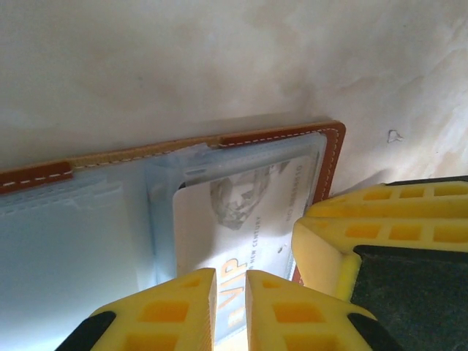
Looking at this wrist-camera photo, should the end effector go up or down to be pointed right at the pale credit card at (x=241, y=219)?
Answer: Up, as the camera sees it.
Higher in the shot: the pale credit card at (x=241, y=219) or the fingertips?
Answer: The pale credit card at (x=241, y=219) is higher in the shot.
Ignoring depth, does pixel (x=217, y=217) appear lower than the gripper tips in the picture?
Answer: No.
